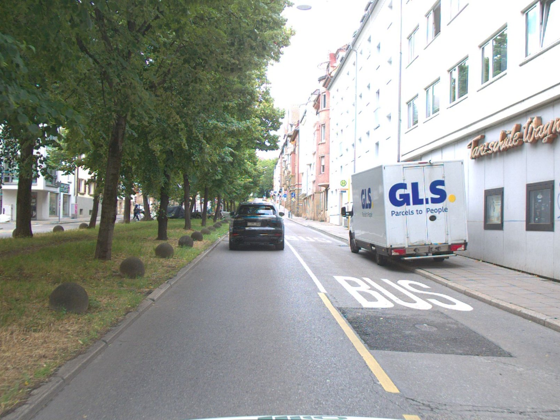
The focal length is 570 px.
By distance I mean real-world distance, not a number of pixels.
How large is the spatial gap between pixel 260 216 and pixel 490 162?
741 cm

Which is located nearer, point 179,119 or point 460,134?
point 179,119

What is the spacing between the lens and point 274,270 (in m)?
14.1

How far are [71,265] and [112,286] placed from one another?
5.28 ft

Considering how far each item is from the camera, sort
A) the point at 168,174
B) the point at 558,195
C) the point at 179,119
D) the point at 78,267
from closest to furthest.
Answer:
the point at 78,267, the point at 558,195, the point at 179,119, the point at 168,174

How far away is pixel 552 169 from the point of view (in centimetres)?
1288

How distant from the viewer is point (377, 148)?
33625mm

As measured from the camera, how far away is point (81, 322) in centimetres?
676

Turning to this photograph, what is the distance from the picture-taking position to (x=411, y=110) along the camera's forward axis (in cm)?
2525

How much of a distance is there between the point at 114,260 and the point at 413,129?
15219mm

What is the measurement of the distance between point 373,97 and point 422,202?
20691mm

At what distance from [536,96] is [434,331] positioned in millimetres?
8032

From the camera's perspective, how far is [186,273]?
12.7 meters

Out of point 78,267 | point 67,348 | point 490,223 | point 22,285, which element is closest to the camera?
point 67,348

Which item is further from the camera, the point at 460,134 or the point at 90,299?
the point at 460,134

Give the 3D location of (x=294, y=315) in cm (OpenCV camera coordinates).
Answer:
(21, 147, 826)

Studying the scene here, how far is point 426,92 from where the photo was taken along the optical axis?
74.1 ft

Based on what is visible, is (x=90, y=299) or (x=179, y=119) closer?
(x=90, y=299)

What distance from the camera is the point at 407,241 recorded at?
592 inches

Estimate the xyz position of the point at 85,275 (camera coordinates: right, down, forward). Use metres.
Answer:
(-3.58, 1.16, 10.36)

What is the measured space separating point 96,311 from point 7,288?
1.76 meters

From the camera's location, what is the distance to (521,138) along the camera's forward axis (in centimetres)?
1411

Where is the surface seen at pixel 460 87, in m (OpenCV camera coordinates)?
(6.06, -3.93, 19.04)
